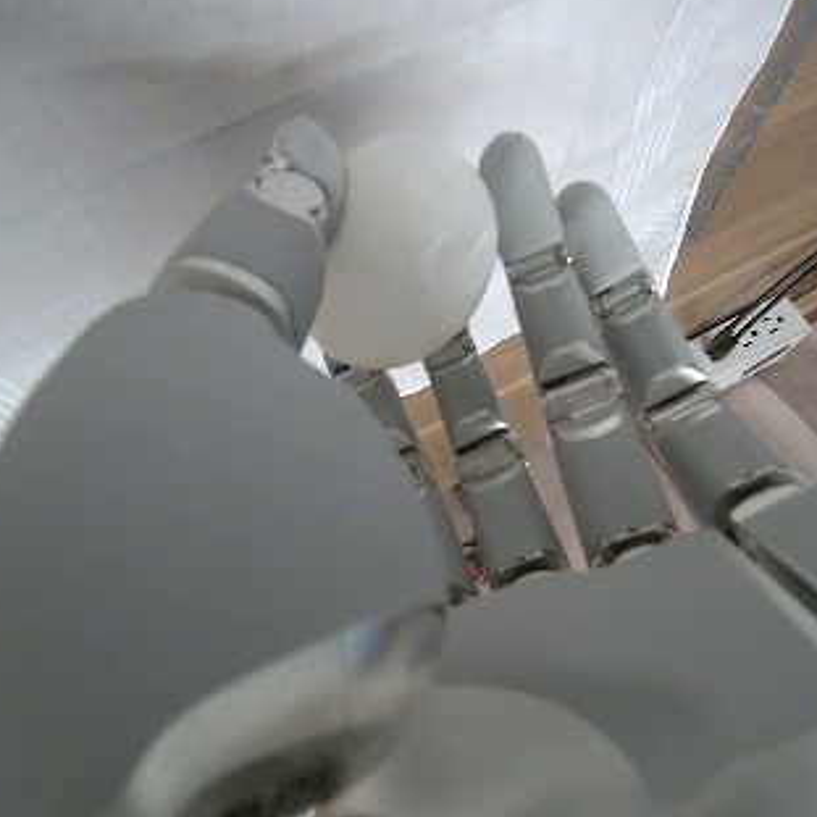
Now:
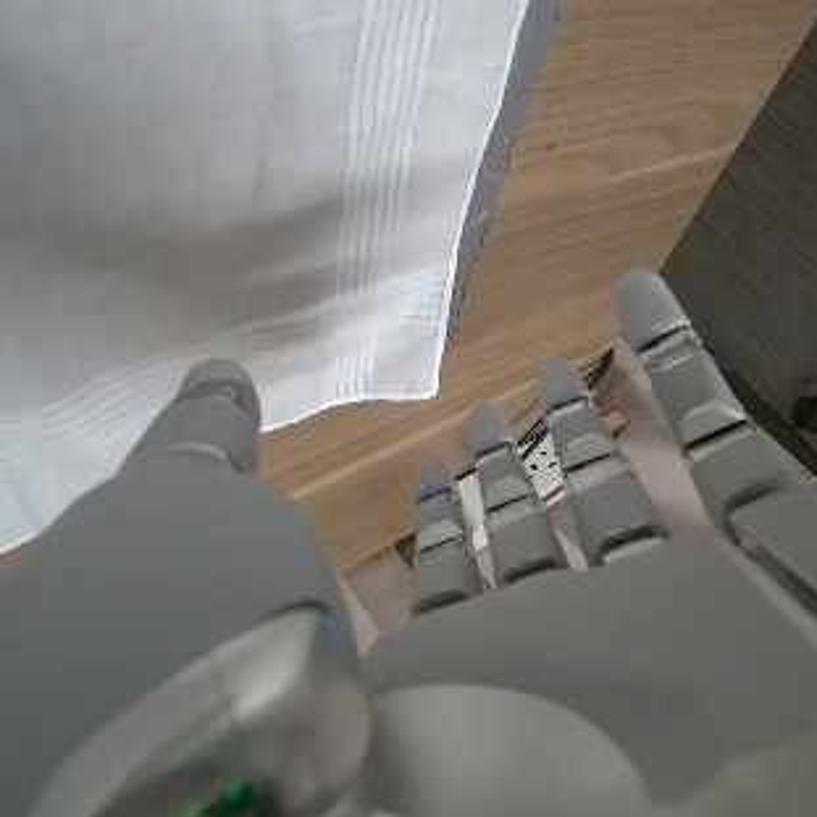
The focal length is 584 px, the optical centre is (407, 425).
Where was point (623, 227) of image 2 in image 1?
out of view
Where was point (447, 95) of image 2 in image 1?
[735, 66]
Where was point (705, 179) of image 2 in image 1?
out of view
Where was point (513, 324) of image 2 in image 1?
[756, 214]
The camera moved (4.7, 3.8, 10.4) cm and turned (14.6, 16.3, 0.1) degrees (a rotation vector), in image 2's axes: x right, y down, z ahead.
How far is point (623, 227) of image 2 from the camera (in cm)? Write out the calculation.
Match in image 1: out of view, so can't triangulate
Depth by eye ≈ 36.0 cm
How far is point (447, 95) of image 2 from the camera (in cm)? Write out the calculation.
Match in image 1: (735, 66)
Lens distortion: small, but non-square pixels can throw off triangulation
Depth by eye ≈ 21.1 cm
